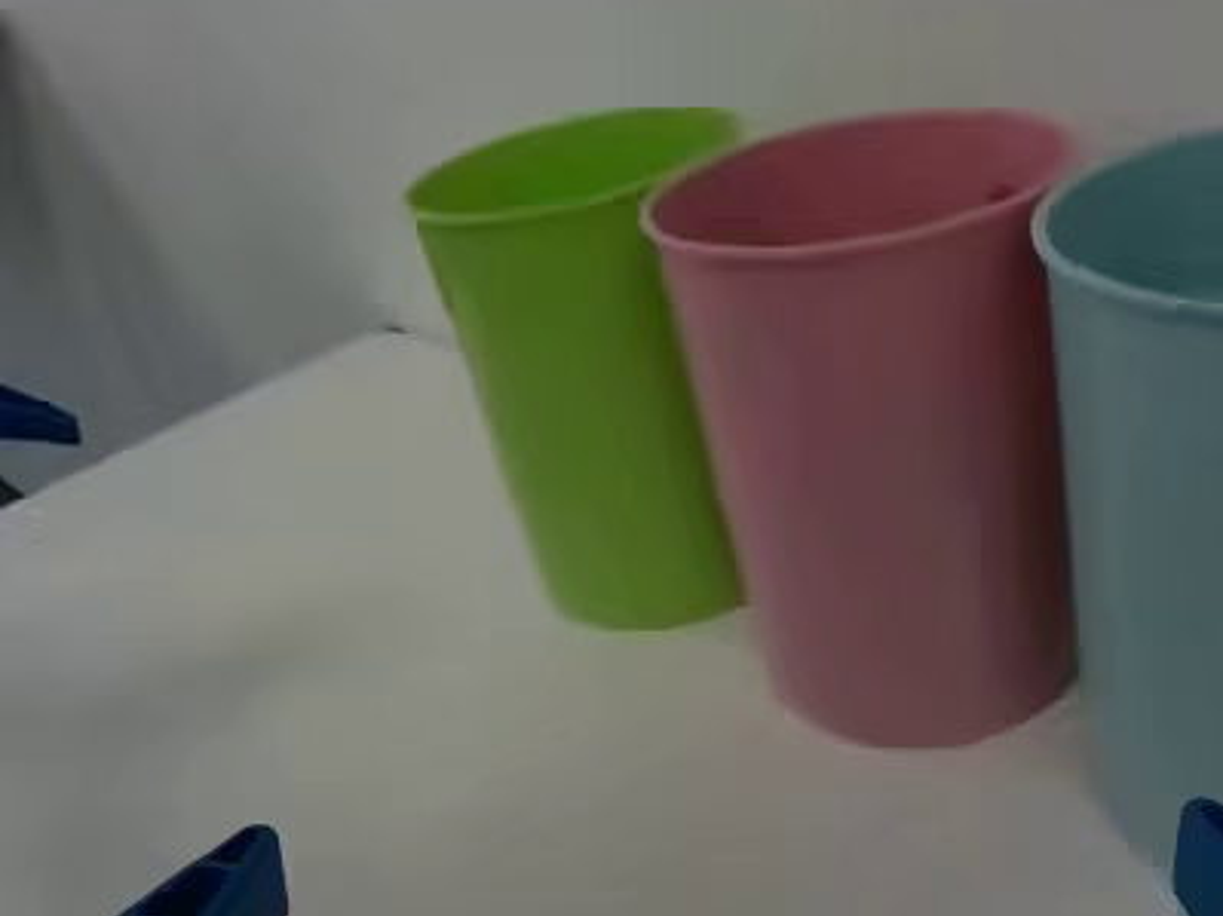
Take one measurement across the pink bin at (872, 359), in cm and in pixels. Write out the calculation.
Actual span ≈ 26.4 cm
Opposite edges: (856, 121), (860, 740)
Span in the image = √((860 - 856)² + (740 - 121)²) = 619 px
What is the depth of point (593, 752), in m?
0.541
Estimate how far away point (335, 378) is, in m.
1.012
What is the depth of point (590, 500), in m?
0.573
